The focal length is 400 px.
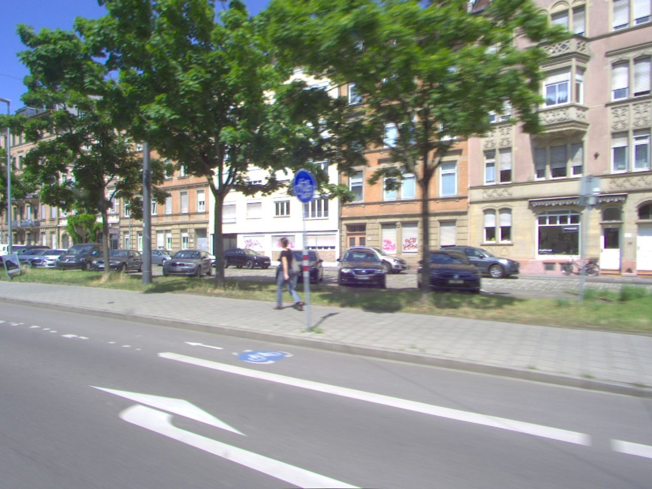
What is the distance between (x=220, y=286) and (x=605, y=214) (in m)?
24.9

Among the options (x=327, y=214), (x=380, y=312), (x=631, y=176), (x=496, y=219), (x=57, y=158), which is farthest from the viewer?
(x=327, y=214)

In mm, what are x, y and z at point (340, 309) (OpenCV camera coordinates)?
(349, 1500, 9550)

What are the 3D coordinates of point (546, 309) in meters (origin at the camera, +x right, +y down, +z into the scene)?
(5.18, 1.47, 9.34)

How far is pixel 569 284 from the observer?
689 inches

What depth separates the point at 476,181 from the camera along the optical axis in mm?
25036

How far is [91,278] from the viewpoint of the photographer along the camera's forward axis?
17.3 m

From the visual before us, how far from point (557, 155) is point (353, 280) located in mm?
15952

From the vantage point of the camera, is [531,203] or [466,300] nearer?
[466,300]

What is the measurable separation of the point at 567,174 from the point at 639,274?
6.31 m

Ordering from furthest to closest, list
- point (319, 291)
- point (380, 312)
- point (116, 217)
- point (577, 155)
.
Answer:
1. point (116, 217)
2. point (577, 155)
3. point (319, 291)
4. point (380, 312)

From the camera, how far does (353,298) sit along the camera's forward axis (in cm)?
1100

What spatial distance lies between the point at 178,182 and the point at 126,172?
74.7 ft

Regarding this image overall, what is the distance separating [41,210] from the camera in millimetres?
53998

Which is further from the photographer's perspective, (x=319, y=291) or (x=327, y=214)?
(x=327, y=214)

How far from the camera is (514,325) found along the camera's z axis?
756 cm

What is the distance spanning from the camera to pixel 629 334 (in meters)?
6.93

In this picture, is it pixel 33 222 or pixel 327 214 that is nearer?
pixel 327 214

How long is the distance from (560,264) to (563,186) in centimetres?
420

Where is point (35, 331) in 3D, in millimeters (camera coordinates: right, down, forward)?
(-5838, 1677, 8056)

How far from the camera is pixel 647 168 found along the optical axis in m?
20.3

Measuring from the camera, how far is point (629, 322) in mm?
7610

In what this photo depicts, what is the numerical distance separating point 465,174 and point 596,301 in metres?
16.6
